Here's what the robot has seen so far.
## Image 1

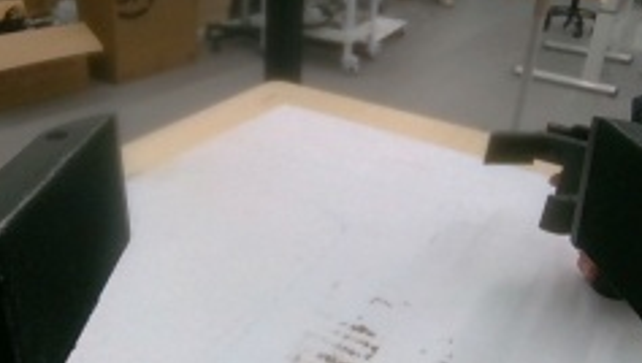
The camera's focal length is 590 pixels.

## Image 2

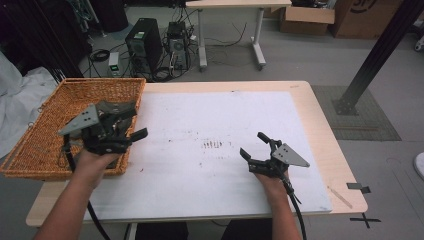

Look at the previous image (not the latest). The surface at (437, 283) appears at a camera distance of 44.3 cm.
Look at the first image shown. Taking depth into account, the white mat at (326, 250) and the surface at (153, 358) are 16.1 cm apart.
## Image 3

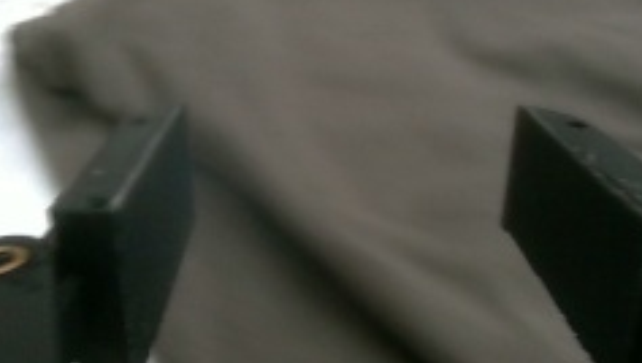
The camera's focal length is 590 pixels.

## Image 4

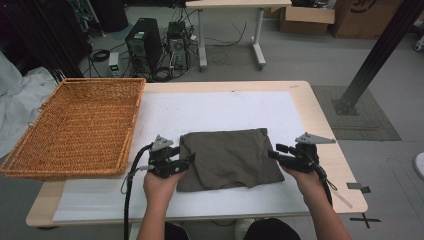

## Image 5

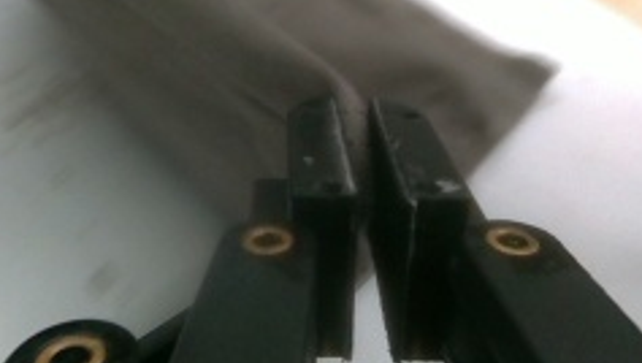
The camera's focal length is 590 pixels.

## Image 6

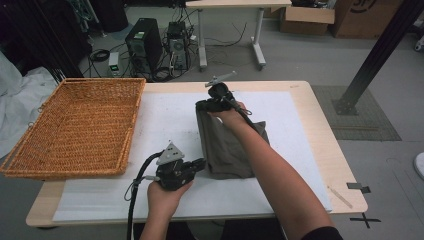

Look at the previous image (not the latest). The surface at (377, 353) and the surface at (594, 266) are 11.1 cm apart.
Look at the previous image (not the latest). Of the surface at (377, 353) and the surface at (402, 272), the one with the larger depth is the surface at (377, 353).
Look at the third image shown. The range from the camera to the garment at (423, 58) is 22.4 cm.
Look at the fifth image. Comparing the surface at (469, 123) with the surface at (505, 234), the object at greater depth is the surface at (469, 123).
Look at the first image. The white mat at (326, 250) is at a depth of 46.8 cm.
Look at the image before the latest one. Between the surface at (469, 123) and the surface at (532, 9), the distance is 14.4 cm.
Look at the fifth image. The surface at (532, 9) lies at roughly 38.3 cm from the camera.
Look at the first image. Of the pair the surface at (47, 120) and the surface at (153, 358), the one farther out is the surface at (47, 120).
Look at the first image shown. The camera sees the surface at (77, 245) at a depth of 8.3 cm.
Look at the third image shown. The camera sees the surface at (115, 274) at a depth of 7.1 cm.
